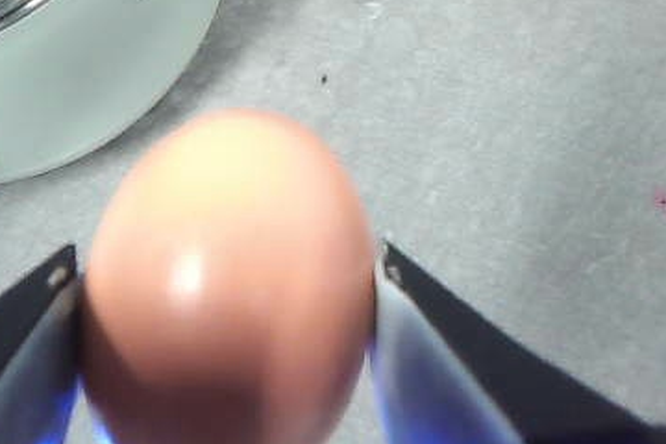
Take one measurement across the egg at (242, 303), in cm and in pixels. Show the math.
True size: about 4.0 cm
Opposite edges: (82, 303), (372, 303)
Apparent size = 372 - 82 = 290 px
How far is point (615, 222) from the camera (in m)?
0.37
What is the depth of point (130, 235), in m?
0.11
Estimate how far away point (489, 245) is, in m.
0.37
